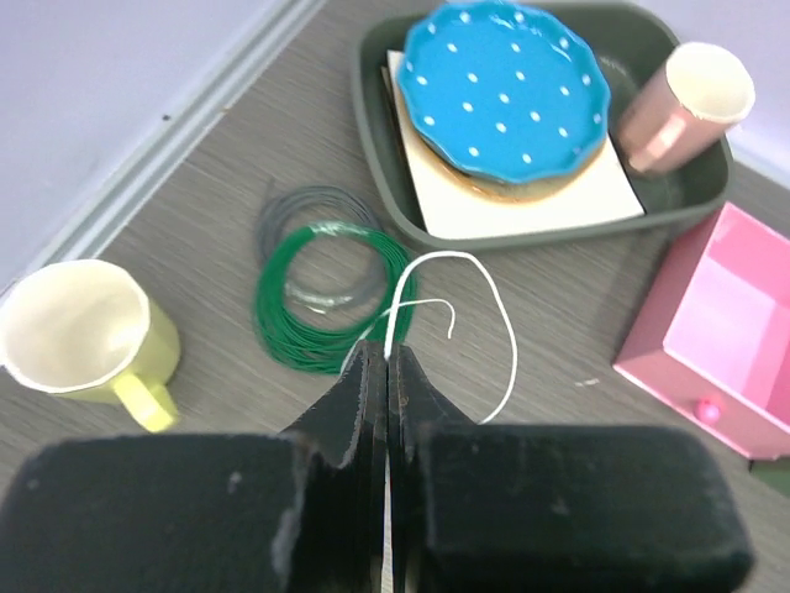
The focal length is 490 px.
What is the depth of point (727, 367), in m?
0.454
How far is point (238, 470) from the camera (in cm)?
3.3
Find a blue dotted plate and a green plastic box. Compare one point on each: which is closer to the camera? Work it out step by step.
Blue dotted plate: at (506, 92), depth ≈ 44.8 cm
Green plastic box: at (630, 40), depth ≈ 52.3 cm
Compare the depths: 44.8 < 52.3
Closer to the camera: blue dotted plate
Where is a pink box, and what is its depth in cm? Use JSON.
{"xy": [706, 349], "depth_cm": 45.8}
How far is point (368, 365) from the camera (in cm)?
12.4
